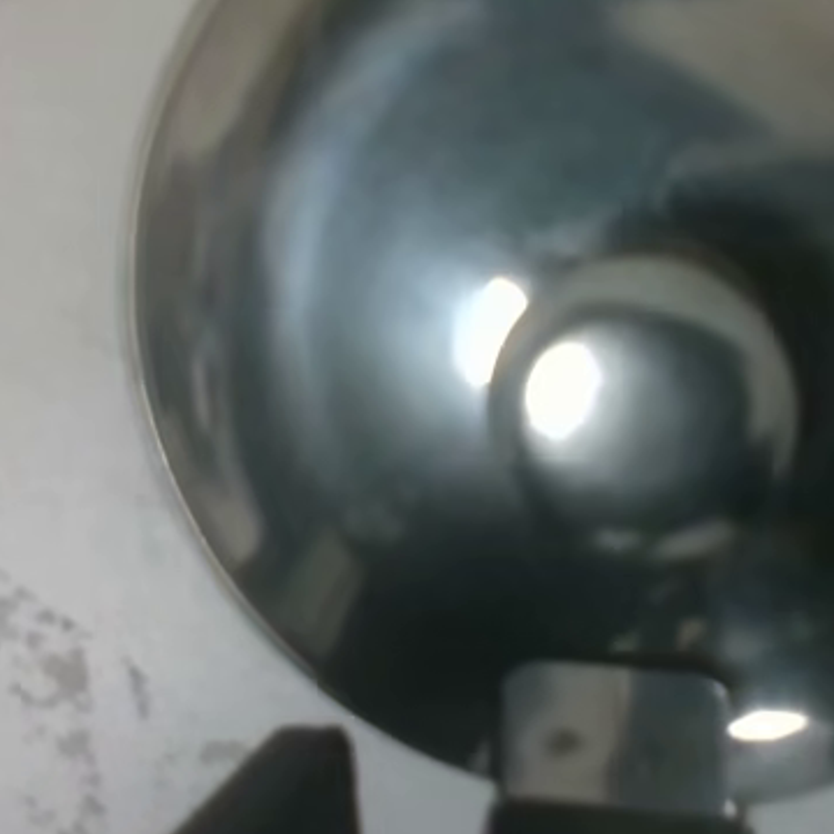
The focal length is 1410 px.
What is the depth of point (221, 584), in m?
0.195
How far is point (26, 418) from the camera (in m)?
0.192
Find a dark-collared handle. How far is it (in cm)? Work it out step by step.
Location: (617, 814)
Opposite edges: (491, 812), (743, 821)
Apparent size = sqrt((743 - 491)^2 + (821 - 812)^2) = 252 px
Actual size ≈ 1.8 cm
Distance from the camera = focal length * actual size / apparent size = 1410 * 1.8 / 252 = 10.1 cm
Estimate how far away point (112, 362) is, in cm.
19.1
